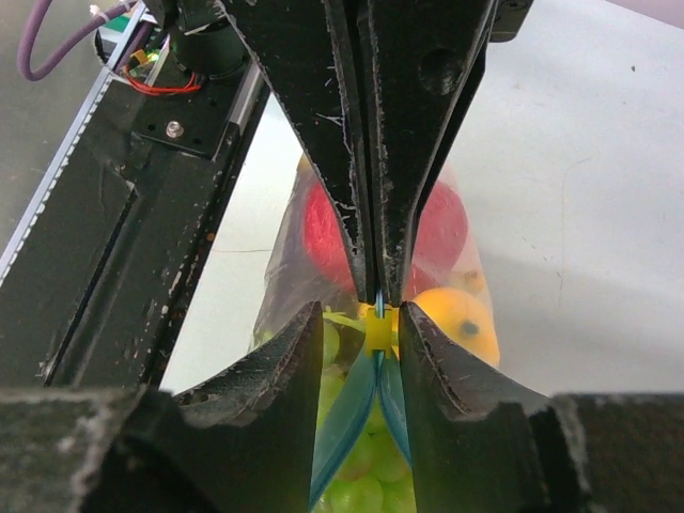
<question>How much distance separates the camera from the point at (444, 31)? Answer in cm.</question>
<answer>7.5 cm</answer>
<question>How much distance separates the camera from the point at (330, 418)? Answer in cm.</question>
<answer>13.7 cm</answer>
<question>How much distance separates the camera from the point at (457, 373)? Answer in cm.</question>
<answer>8.7 cm</answer>
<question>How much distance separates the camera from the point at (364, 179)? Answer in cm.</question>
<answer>10.5 cm</answer>
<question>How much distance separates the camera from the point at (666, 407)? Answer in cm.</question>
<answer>3.3 cm</answer>
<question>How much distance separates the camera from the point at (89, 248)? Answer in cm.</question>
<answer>36.6 cm</answer>
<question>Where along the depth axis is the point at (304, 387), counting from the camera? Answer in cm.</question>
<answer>8.9 cm</answer>
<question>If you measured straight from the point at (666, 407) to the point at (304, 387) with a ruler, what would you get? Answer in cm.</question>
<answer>6.5 cm</answer>
